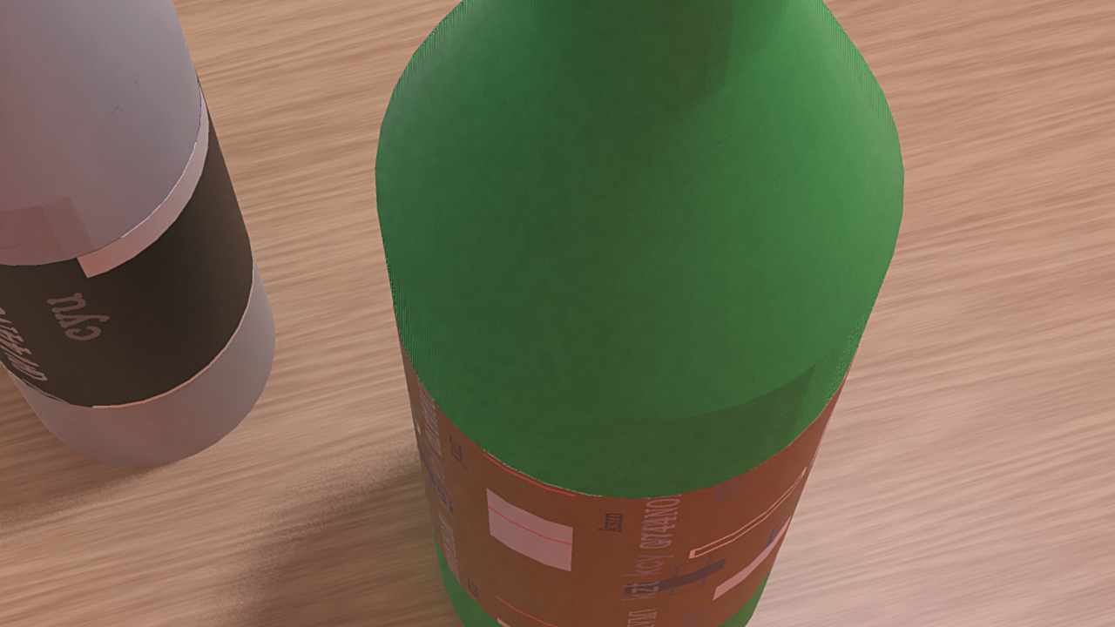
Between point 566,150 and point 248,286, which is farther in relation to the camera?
point 248,286

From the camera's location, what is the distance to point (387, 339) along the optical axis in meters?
0.49

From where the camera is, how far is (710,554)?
35.7 centimetres

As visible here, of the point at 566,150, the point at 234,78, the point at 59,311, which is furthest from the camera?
the point at 234,78

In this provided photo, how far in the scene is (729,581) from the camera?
0.39 meters

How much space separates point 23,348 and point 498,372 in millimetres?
160

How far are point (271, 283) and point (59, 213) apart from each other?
14.1cm

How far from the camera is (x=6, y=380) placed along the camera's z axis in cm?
48.2

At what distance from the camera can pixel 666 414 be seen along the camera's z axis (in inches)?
11.11

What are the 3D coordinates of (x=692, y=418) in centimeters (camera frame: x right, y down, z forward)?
(1.9, 1.4, 28.4)

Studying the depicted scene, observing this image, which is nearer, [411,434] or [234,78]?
[411,434]

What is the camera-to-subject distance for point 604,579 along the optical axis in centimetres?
36.0

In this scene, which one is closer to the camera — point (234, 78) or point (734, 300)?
point (734, 300)

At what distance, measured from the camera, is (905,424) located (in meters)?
0.48

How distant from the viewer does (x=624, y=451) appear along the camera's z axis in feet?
0.97

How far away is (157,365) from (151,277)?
0.125 feet

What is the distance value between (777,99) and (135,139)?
0.457 ft

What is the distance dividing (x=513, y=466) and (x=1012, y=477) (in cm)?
19.4

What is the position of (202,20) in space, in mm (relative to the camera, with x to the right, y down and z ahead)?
(-89, -73, 519)

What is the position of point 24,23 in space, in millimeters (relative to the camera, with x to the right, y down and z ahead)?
(-83, -45, 322)

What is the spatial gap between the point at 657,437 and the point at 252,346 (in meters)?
0.19

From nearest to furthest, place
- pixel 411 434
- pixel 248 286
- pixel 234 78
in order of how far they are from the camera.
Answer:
pixel 248 286 → pixel 411 434 → pixel 234 78

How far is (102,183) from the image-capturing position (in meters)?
0.35
